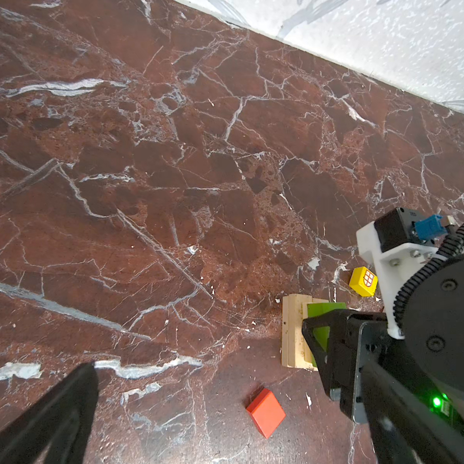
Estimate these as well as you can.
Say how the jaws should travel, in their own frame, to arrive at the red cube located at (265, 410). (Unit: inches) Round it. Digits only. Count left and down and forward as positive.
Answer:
-1, 8, 4
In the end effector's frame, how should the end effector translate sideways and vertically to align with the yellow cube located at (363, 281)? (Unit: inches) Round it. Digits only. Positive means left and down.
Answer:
-7, 5
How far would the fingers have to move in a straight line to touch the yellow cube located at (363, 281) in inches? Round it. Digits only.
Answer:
13
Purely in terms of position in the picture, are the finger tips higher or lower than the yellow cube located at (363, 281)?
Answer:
lower
